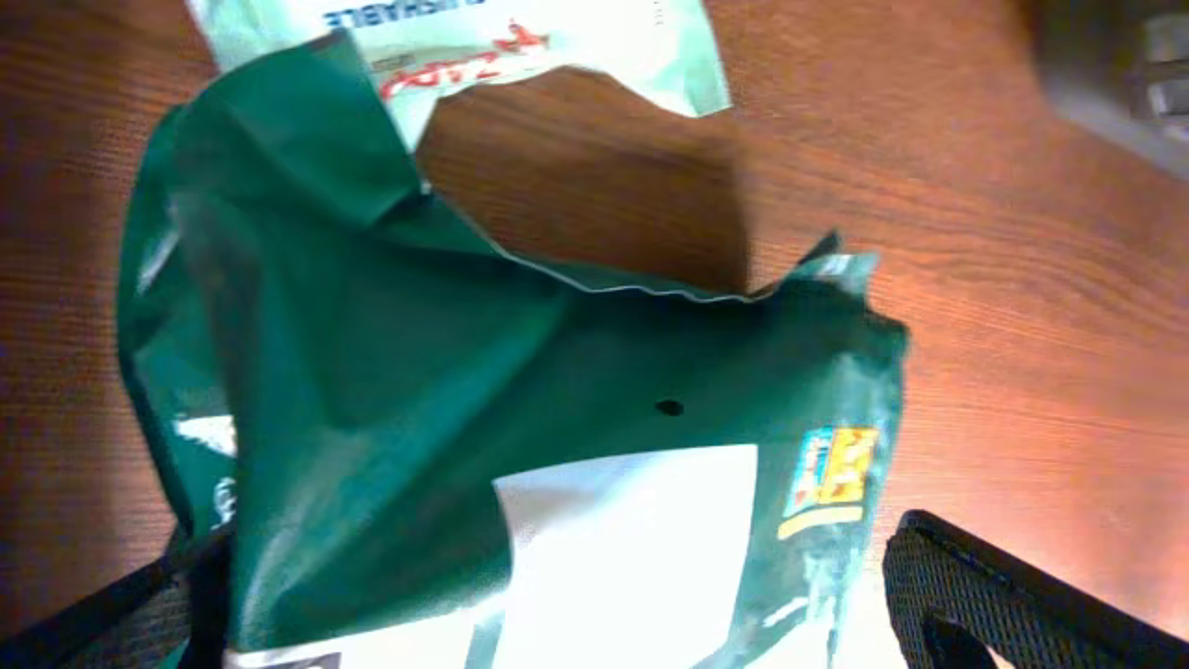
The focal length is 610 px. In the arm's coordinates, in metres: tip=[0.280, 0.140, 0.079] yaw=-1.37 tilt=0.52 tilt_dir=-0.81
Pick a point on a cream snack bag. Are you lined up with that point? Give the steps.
Cream snack bag: at (439, 45)
Going straight down, the gripper lands at: (564, 518)
Offset right in the picture ≈ -0.002 m
Offset up in the picture ≈ 0.094 m
Picture right, in the arm's axes = (cos(yaw), sin(yaw)) = (cos(-1.37), sin(-1.37)) = (0.199, -0.980)
Picture up, in the arm's axes = (-sin(yaw), cos(yaw)) = (0.980, 0.199)
Move = offset right × picture right + offset up × picture up = -0.002 × (0.199, -0.980) + 0.094 × (0.980, 0.199) = (0.092, 0.021) m
New position = tip + move = (0.280, 0.140) + (0.092, 0.021) = (0.372, 0.161) m
Distance to move = √(0.092² + 0.021²) = 0.094 m
Lined up (within 0.02 m)? 0.094 ≥ 0.02, so no
